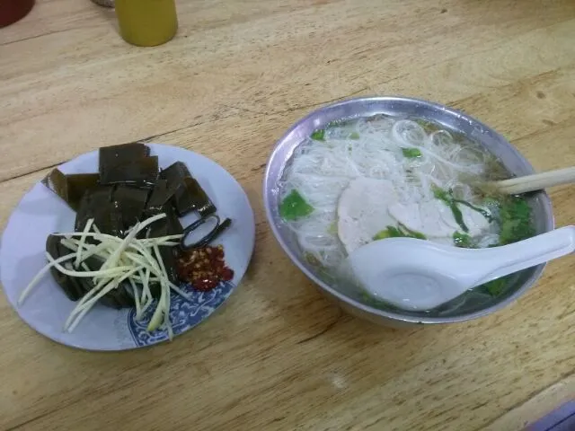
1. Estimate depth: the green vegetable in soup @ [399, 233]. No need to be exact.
0.48 meters
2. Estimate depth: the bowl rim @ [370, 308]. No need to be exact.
0.42 meters
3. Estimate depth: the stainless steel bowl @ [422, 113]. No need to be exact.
0.52 meters
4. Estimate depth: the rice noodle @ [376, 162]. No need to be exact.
0.52 meters
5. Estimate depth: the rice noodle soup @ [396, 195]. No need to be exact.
0.50 meters
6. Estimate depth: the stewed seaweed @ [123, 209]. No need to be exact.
0.52 meters
